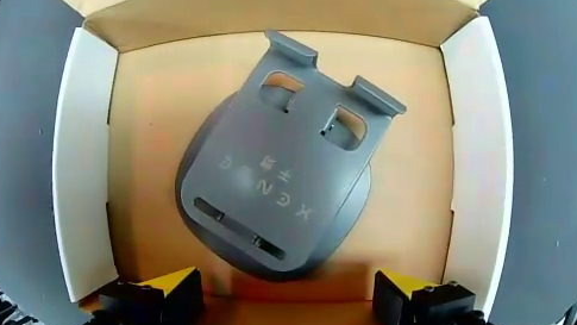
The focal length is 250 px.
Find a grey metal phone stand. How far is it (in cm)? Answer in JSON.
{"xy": [276, 183], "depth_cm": 9.1}
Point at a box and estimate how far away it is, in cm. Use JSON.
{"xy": [82, 167], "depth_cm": 9.5}
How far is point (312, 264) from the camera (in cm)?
10.9
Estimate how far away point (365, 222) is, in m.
0.11
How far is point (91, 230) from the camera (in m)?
0.10
